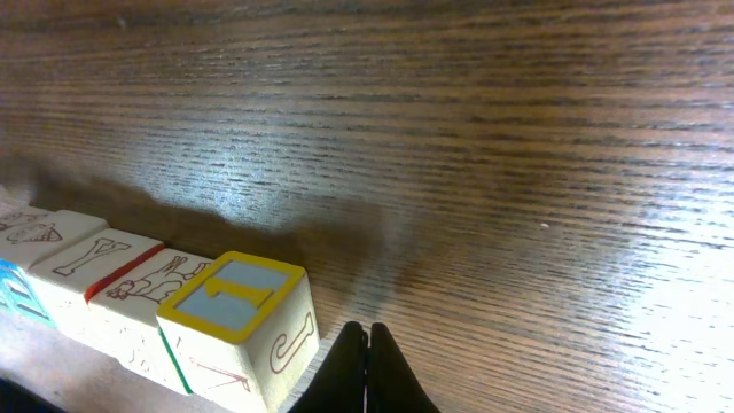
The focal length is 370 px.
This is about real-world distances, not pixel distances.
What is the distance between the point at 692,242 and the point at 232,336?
92 millimetres

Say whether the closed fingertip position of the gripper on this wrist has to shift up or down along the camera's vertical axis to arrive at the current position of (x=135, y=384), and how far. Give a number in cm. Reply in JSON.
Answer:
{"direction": "down", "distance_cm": 7.3}

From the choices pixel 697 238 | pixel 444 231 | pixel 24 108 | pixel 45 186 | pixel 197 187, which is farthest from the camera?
pixel 45 186

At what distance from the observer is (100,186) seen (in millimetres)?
134

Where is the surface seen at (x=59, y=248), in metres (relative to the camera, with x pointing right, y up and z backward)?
(-0.105, -0.015, -0.127)

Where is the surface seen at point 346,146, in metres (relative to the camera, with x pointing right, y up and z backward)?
(-0.004, 0.013, -0.083)

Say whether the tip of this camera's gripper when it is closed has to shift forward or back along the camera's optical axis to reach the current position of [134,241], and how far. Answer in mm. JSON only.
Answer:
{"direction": "forward", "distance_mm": 36}

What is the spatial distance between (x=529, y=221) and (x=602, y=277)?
18 millimetres

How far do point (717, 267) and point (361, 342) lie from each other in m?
0.067

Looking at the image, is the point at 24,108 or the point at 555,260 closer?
the point at 555,260

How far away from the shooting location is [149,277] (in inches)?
4.55

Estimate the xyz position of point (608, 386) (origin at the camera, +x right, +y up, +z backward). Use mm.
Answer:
(56, -41, -84)

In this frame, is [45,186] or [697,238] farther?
[45,186]

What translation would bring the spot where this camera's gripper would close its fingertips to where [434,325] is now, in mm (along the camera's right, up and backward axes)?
(19, 3, -3)

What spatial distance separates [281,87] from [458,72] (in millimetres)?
39

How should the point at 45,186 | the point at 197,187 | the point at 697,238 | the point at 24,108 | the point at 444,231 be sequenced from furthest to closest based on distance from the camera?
the point at 45,186
the point at 24,108
the point at 197,187
the point at 444,231
the point at 697,238

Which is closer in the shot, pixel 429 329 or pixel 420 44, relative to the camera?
pixel 420 44

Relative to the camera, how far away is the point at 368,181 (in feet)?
0.281

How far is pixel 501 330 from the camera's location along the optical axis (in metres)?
0.089

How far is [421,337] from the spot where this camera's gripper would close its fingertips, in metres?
0.017

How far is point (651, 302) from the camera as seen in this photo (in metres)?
0.071

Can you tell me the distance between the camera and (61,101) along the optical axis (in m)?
0.121

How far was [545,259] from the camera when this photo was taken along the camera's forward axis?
76mm

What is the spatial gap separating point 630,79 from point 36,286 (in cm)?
16.7

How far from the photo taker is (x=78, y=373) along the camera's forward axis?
263 mm

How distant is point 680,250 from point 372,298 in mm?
68

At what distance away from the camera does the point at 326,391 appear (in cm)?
6.0
